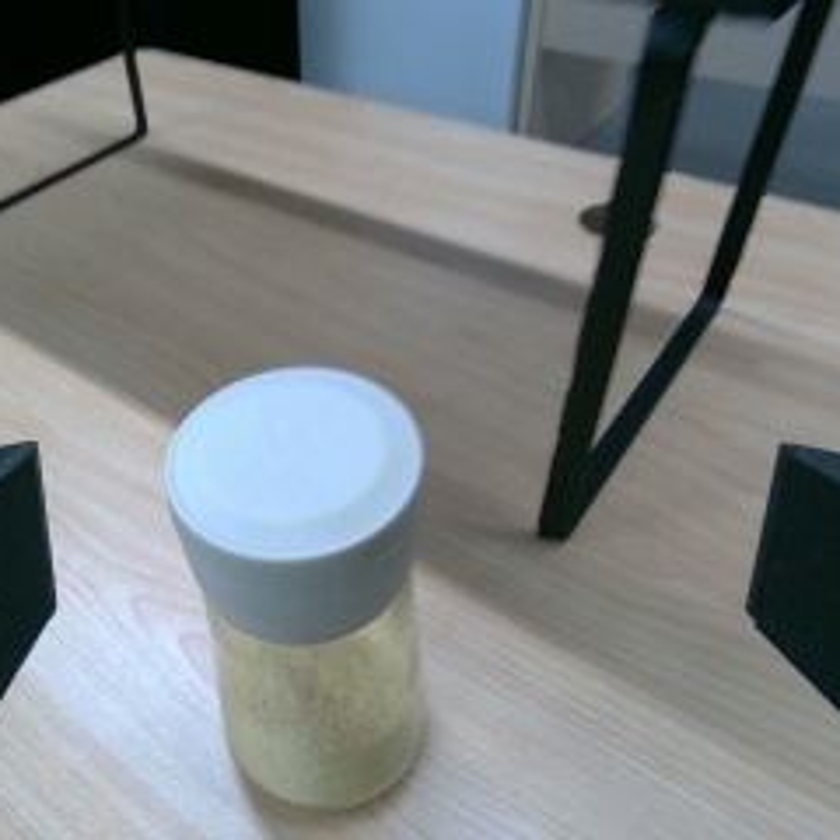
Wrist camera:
[request] The white lid less wide than 3 cm? Return a boolean.
[reply] false
[request] Please report the distance between the lens and the white lid.
[reply] roughly 20.0 cm
